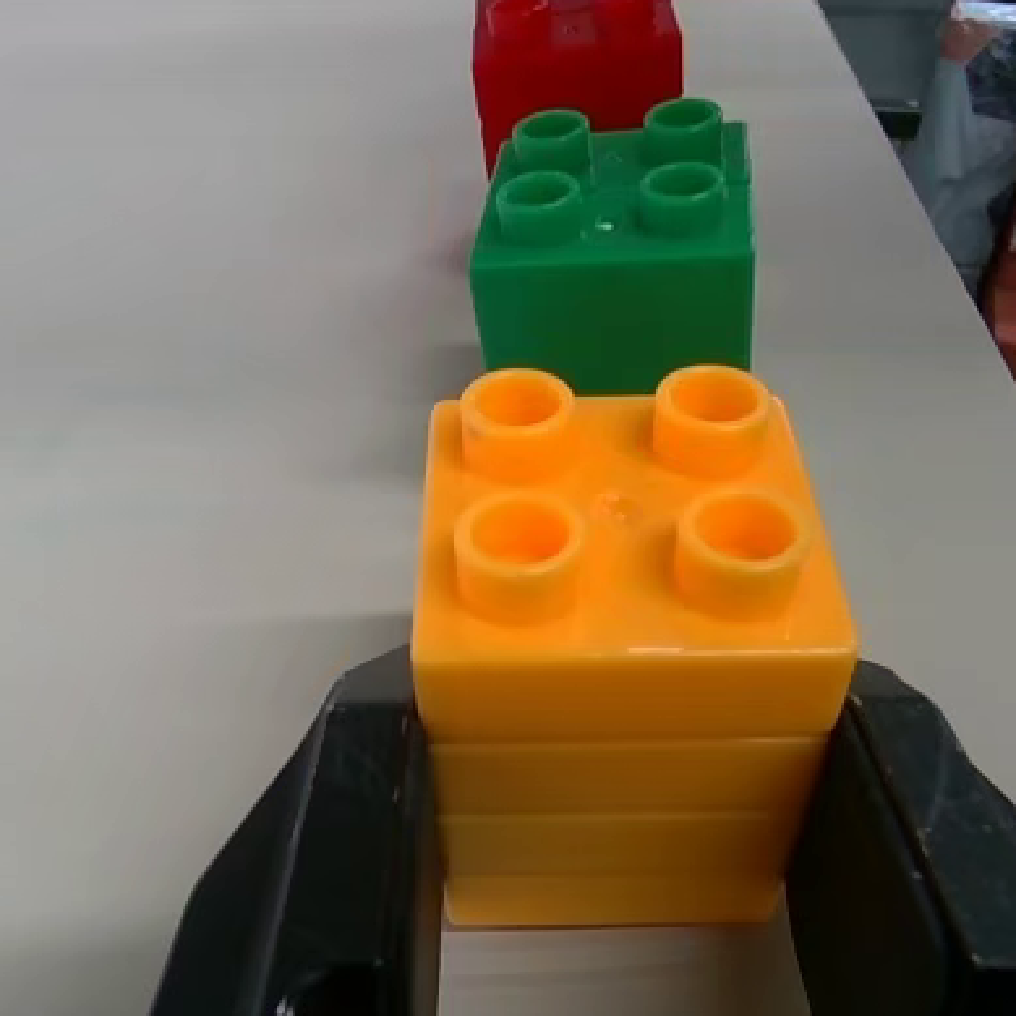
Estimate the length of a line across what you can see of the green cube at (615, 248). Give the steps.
Actual size ≈ 2.8 cm
Opposite edges: (472, 257), (751, 241)
Size in pixels = sqrt((751 - 472)^2 + (257 - 241)^2) = 279 px
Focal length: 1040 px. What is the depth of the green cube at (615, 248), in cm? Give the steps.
Distance from the camera = focal length * actual size / size in pixels = 1040 * 2.8 / 279 = 10.4 cm
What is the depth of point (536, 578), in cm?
7.2
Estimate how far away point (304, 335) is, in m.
0.16
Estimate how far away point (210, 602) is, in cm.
12.1
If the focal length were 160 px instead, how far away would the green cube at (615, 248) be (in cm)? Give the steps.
Distance from the camera = focal length * actual size / size in pixels = 160 * 2.8 / 279 = 1.6 cm
